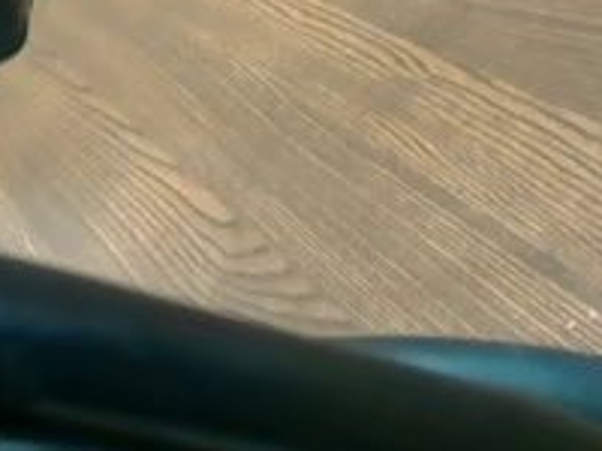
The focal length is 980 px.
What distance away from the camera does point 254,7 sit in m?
0.785

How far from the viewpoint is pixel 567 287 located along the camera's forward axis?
50.3cm

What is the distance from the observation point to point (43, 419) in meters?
0.059

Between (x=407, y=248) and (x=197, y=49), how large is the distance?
317 millimetres

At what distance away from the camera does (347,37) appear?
27.53 inches

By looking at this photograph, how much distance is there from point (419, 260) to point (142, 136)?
0.306 meters

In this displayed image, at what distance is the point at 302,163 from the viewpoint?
65.8 centimetres

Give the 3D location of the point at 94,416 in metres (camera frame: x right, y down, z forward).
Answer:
(-0.013, 0.012, 0.059)

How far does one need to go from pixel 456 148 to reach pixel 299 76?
0.533 feet

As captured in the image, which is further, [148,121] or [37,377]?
[148,121]

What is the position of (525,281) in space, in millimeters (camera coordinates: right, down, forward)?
(111, 28, 517)

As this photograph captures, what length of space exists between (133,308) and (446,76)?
580 mm

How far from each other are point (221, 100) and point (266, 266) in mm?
174

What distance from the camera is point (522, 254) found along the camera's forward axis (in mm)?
527

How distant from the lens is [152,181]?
2.440 ft

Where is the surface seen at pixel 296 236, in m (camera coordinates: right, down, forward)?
(-0.005, 0.006, 0.624)

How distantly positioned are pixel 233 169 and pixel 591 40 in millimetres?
250

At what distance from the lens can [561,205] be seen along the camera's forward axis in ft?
1.738

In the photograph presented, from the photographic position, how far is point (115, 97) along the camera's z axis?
837mm
